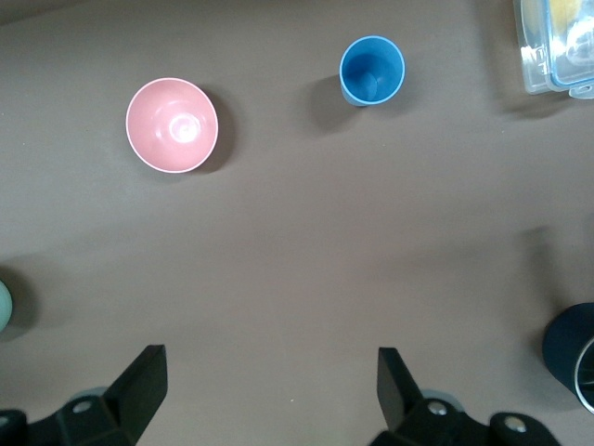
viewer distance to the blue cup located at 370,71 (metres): 0.547
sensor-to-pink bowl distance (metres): 0.560
